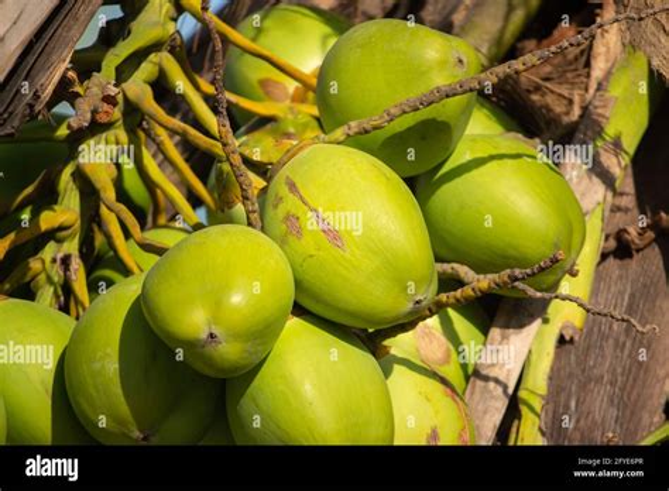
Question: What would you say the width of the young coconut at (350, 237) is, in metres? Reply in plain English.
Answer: Close to 0.21 m.

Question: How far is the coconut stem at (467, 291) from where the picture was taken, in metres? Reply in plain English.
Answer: Maybe 2.20 m.

